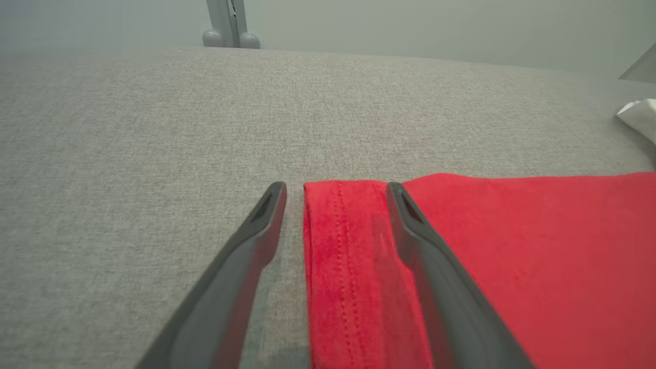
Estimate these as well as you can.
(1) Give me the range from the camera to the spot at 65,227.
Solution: 105 mm
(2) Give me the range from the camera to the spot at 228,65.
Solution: 198 mm
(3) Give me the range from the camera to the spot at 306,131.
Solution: 154 mm
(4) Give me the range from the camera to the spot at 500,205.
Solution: 127 mm
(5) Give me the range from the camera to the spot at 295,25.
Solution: 472 mm
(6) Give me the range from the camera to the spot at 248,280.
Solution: 69 mm
